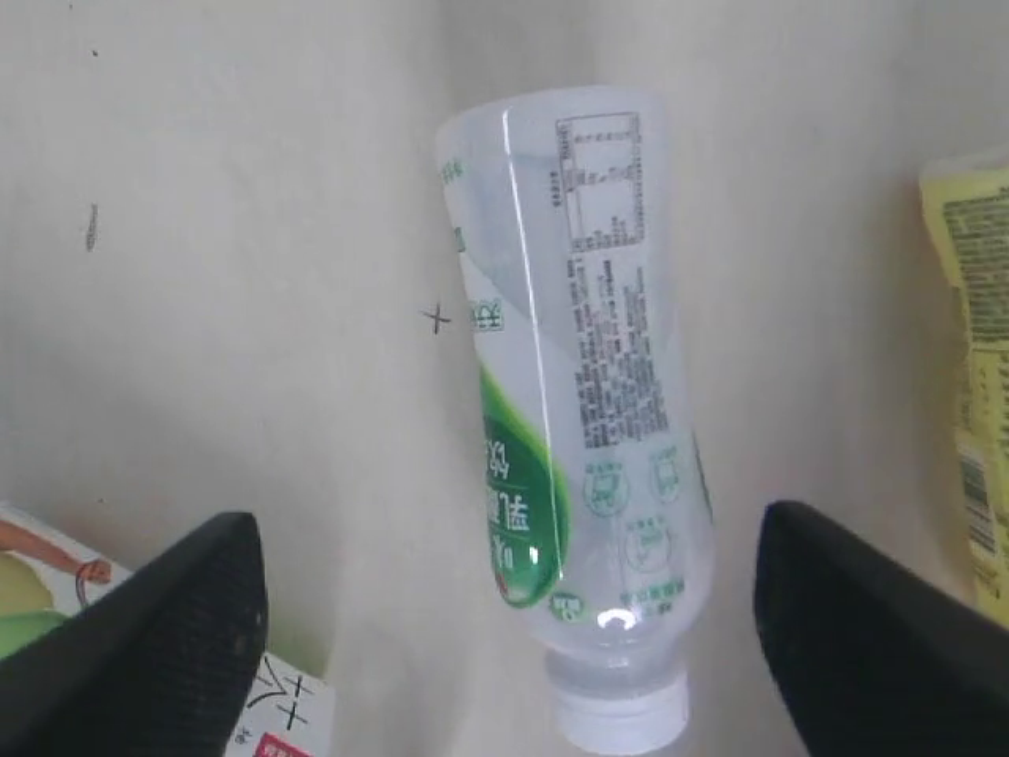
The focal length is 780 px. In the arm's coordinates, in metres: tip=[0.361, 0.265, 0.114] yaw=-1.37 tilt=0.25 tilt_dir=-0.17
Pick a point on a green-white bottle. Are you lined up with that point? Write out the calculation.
Green-white bottle: at (577, 396)
Where the gripper would land: (461, 397)
Error right in the image ≈ 0.023 m
Error up in the image ≈ 0.014 m
Image right, in the arm's axes = (cos(yaw), sin(yaw)) = (cos(-1.37), sin(-1.37)) = (0.199, -0.980)
Image up, in the arm's axes = (-sin(yaw), cos(yaw)) = (0.980, 0.199)
Move = error right × image right + error up × image up = 0.023 × (0.199, -0.980) + 0.014 × (0.980, 0.199) = (0.018, -0.020) m
New position = tip + move = (0.361, 0.265) + (0.018, -0.020) = (0.379, 0.245) m
Length of the move = √(0.018² + (-0.020)²) = 0.027 m
Lined up (within 0.02 m)? 0.027 ≥ 0.02, so no
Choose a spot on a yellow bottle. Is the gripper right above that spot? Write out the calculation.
Yellow bottle: at (981, 440)
Where the gripper would land: (461, 397)
Error right in the image ≈ 0.161 m
Error up in the image ≈ -0.007 m
Image right, in the arm's axes = (cos(yaw), sin(yaw)) = (cos(-1.37), sin(-1.37)) = (0.199, -0.980)
Image up, in the arm's axes = (-sin(yaw), cos(yaw)) = (0.980, 0.199)
Move = error right × image right + error up × image up = 0.161 × (0.199, -0.980) + (-0.007) × (0.980, 0.199) = (0.025, -0.159) m
New position = tip + move = (0.361, 0.265) + (0.025, -0.159) = (0.386, 0.106) m
Length of the move = √(0.025² + (-0.159)²) = 0.161 m
Lined up (within 0.02 m)? 0.161 ≥ 0.02, so no
